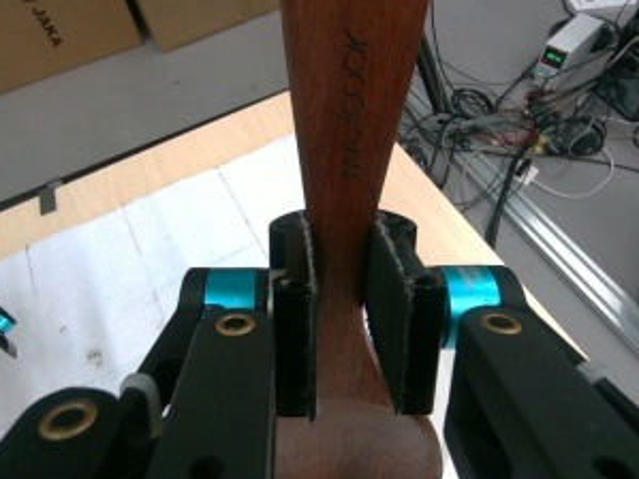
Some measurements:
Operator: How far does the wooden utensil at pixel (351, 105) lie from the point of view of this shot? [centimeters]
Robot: 7.7
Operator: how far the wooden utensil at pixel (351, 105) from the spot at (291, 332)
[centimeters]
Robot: 3.9
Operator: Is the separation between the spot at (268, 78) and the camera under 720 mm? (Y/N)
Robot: N
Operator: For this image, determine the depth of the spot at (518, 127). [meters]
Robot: 1.402
